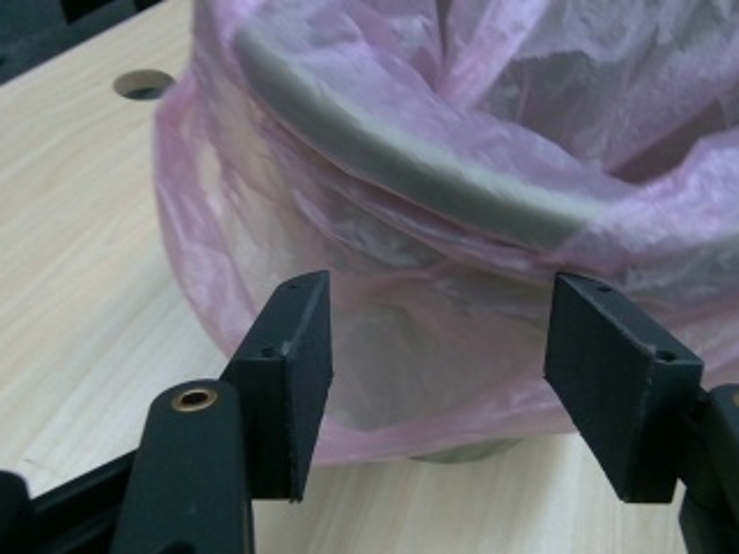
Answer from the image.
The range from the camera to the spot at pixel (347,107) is 0.090 meters.
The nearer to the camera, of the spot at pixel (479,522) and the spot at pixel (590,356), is the spot at pixel (590,356).
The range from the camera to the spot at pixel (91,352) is 0.279 meters.
